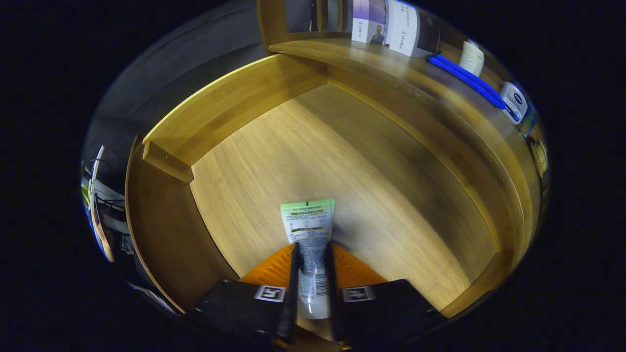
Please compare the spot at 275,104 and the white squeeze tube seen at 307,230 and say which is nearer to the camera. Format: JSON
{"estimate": "white squeeze tube seen at 307,230"}
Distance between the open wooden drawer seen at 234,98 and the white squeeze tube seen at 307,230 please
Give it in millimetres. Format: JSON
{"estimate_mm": 193}
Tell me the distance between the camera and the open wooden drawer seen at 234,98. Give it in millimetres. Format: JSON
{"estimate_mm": 152}
